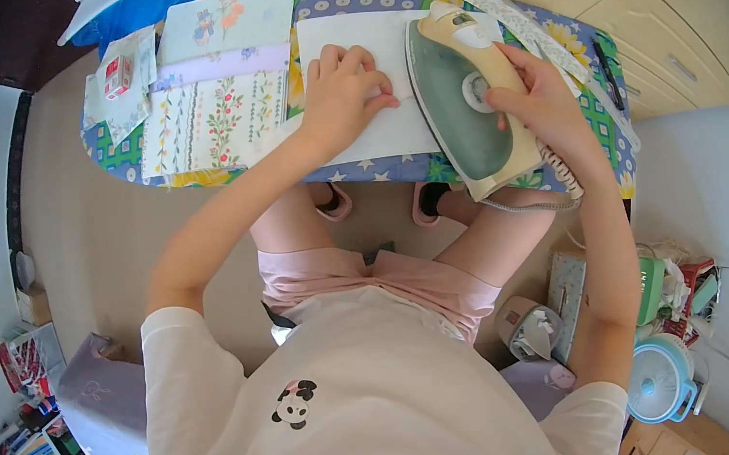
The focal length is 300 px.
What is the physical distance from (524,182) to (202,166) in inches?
15.93

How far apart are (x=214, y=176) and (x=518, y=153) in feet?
1.088

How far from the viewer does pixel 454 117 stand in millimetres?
282

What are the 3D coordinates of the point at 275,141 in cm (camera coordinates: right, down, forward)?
(-10.4, -10.1, 32.4)

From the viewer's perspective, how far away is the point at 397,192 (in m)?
0.902

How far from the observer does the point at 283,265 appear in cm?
45.6

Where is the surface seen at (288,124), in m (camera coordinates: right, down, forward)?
(-0.088, -0.122, 0.324)

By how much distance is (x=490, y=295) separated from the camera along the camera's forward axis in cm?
47.4

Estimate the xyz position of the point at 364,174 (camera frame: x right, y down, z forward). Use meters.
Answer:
(0.000, -0.062, 0.339)

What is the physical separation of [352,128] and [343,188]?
1.763ft

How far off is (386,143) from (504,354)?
31.98 inches

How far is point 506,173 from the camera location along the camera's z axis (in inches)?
9.88

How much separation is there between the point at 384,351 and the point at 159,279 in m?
0.244

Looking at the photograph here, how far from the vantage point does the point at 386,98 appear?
0.311 m

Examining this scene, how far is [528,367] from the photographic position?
74.5cm

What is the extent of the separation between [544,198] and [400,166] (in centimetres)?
23.5

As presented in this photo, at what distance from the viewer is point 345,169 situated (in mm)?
338

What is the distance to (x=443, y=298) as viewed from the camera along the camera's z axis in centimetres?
47.9
